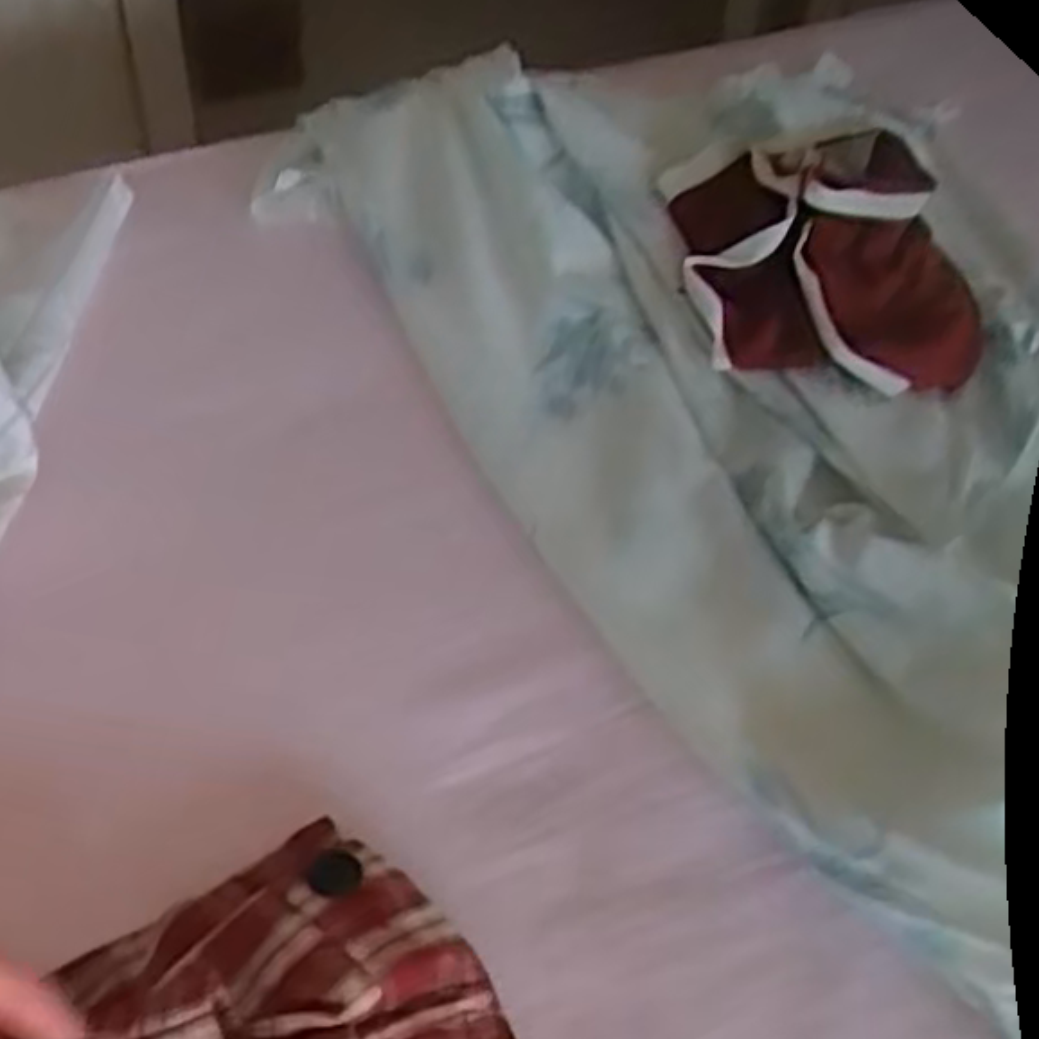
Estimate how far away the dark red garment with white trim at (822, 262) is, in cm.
65.0
